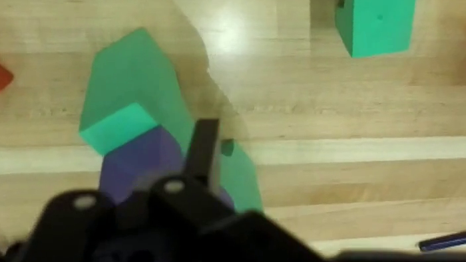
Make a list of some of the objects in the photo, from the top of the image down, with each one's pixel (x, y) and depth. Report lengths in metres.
green block: [133, 89]; 0.253 m
purple block: [155, 153]; 0.239 m

